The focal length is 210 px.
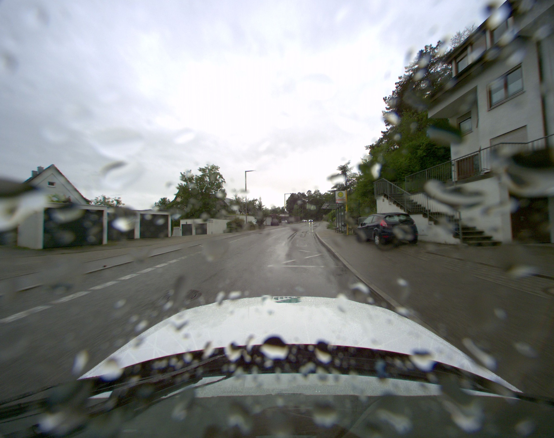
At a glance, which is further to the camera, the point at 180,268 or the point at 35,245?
the point at 35,245

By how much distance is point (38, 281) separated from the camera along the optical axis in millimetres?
4890

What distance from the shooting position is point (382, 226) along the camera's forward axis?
8.91 meters

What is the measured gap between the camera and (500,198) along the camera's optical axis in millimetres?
7466

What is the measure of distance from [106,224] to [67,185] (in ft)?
62.2

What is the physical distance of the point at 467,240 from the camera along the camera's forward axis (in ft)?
24.9

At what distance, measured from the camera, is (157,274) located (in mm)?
5751

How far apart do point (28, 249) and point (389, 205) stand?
20612mm

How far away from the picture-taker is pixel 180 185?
39.2m

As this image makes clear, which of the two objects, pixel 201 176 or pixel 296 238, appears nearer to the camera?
pixel 296 238

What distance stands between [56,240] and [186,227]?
20.3 meters

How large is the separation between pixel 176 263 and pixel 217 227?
25320 millimetres

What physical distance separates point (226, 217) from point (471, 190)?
32.6 m

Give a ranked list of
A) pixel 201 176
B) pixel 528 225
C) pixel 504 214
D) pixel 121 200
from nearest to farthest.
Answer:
1. pixel 504 214
2. pixel 528 225
3. pixel 121 200
4. pixel 201 176

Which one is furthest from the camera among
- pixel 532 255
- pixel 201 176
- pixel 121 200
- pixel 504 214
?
pixel 201 176

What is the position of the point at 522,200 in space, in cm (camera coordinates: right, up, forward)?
(935, 66, 803)

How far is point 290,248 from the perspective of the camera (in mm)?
10823

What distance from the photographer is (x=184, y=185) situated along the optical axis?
38.6m

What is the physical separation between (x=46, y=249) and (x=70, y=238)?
3.77ft

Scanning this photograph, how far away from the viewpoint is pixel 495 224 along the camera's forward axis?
24.8 ft

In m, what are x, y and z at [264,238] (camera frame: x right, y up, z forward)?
(-1.35, -1.63, 16.66)

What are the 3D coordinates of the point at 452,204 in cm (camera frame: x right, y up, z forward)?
(770, 58, 928)

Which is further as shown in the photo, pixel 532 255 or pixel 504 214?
pixel 504 214
